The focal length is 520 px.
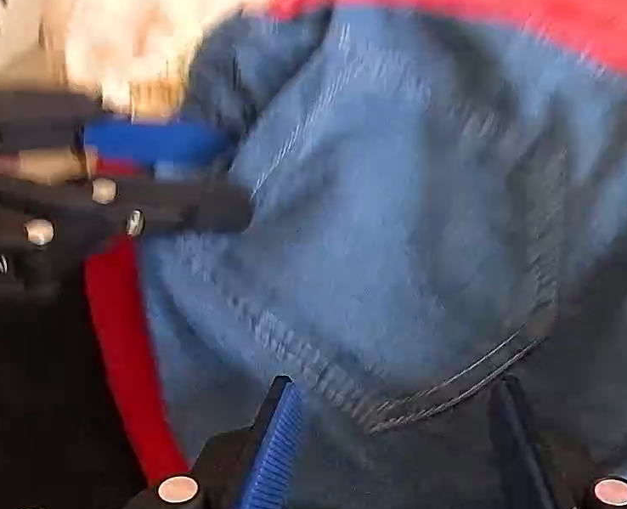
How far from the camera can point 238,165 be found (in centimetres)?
16.8

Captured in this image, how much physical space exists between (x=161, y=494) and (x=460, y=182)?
0.114 metres

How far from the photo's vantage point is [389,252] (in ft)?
0.471

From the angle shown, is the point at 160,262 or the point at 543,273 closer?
the point at 543,273

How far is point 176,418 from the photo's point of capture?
150mm

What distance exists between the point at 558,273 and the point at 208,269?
0.332 feet

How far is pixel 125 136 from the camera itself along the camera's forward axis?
0.169 meters

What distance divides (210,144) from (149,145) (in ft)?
0.073

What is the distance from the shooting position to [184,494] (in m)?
0.075

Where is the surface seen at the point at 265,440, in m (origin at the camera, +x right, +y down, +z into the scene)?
(-0.009, 0.033, 0.091)

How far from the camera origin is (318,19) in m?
0.189

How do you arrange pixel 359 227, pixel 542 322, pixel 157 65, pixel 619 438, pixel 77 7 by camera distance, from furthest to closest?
pixel 77 7 > pixel 157 65 > pixel 359 227 > pixel 542 322 > pixel 619 438

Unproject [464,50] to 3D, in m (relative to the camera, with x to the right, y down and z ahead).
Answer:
(0.048, -0.068, 0.159)

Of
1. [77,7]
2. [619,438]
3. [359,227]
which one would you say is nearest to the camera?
[619,438]

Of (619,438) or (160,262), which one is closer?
(619,438)

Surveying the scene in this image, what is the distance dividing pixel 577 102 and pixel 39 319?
0.778ft

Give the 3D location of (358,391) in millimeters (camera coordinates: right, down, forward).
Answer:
(11, 35, 130)

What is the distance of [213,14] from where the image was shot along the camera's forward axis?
0.328 meters

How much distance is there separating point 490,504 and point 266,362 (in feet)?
0.228

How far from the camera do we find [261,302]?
0.150m

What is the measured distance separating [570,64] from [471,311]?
85 millimetres

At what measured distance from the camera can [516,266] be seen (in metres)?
0.127

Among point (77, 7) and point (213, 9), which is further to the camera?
point (77, 7)
